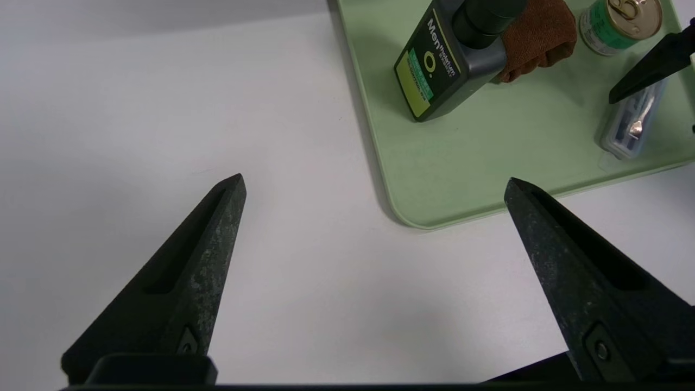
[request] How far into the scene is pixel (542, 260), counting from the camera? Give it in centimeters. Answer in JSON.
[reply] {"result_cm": 10.3}
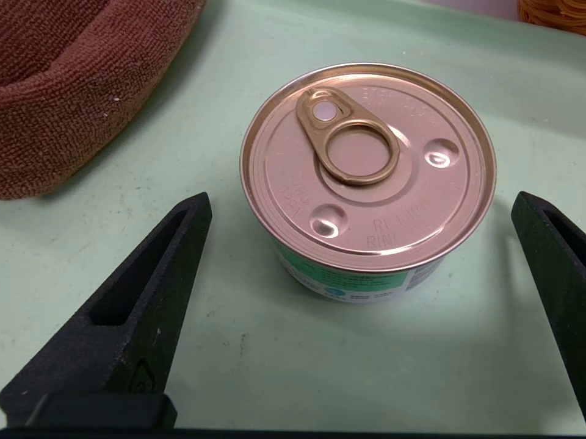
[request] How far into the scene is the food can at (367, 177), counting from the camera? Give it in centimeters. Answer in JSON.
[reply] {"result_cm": 9.9}
